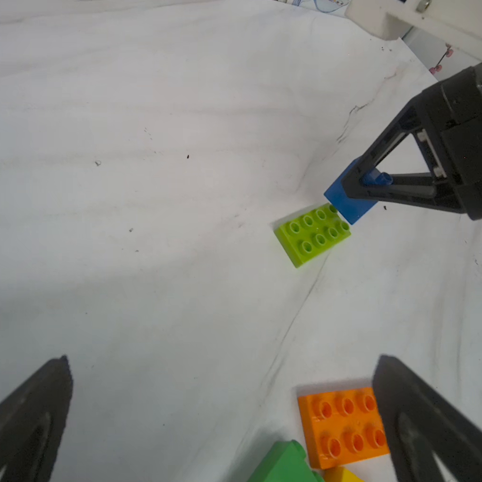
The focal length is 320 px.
Query: lateral delta fingertips to the orange brick at (339, 417)
Result: 2.6 in right.
Query: To point my fingers straight at the orange brick at (339, 417), up or down in my image?
Result: Down.
